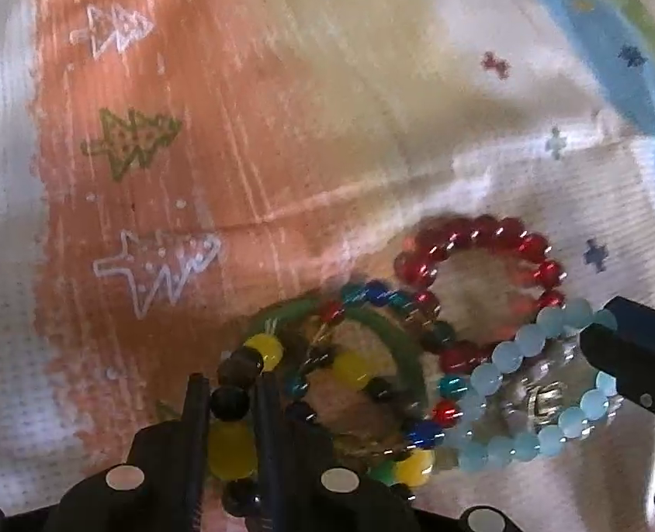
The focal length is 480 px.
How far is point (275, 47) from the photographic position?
0.208m

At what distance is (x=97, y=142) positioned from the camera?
0.176 meters

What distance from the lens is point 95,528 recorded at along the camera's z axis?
56mm

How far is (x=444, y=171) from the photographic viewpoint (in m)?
0.195

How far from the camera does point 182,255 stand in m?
0.156

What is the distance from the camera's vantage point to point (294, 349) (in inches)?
6.25

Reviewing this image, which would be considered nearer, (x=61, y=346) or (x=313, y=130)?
(x=61, y=346)

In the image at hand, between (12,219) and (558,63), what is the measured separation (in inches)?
11.83

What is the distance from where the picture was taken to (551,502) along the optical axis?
6.36 inches

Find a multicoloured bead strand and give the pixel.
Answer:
(378, 298)

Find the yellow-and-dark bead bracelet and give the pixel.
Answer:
(234,450)

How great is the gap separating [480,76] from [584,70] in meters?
0.095

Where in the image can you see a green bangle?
(405, 345)

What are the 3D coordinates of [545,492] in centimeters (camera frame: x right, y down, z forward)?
(9.2, 8.8, 16.3)

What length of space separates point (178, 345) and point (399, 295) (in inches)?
3.19

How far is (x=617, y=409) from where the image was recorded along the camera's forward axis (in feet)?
0.586

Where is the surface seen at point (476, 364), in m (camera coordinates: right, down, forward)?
(0.057, 0.036, 0.170)

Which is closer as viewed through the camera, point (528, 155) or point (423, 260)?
point (423, 260)

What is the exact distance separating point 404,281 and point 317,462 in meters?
0.105
